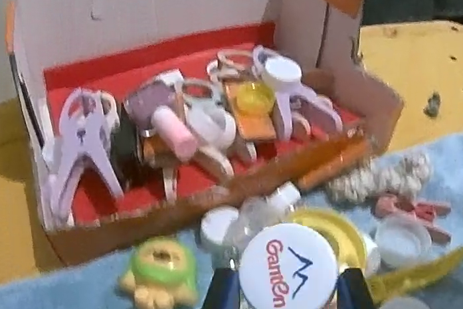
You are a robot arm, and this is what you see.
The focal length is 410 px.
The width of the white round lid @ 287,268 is 0.030m.
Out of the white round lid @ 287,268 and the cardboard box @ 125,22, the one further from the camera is the cardboard box.
